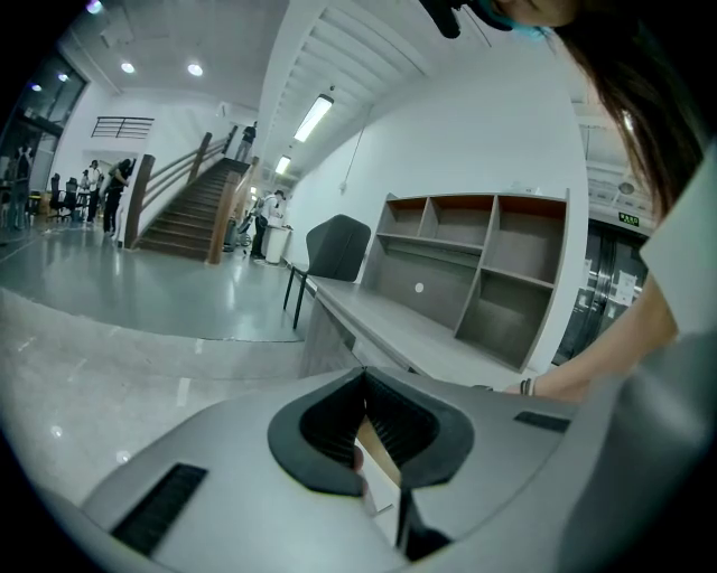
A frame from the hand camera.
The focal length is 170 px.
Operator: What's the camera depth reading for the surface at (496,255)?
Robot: 56.2 cm
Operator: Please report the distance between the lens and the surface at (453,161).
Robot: 72.5 cm
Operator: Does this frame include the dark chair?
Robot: yep
